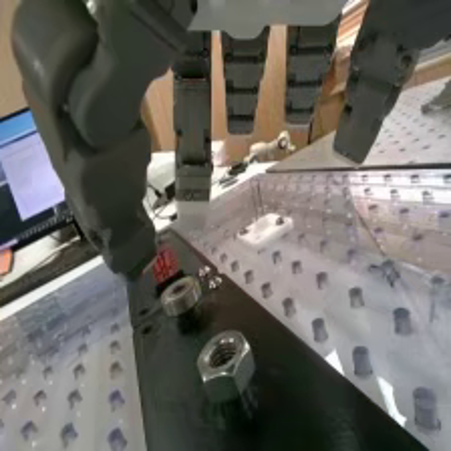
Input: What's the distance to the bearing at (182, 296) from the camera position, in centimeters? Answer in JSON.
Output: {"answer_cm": 15.0}
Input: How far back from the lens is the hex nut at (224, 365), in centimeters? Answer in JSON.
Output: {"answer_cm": 9.2}
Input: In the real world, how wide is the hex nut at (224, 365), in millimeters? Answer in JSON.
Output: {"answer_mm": 19}
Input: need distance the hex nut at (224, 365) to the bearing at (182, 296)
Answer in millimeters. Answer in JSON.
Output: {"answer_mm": 62}
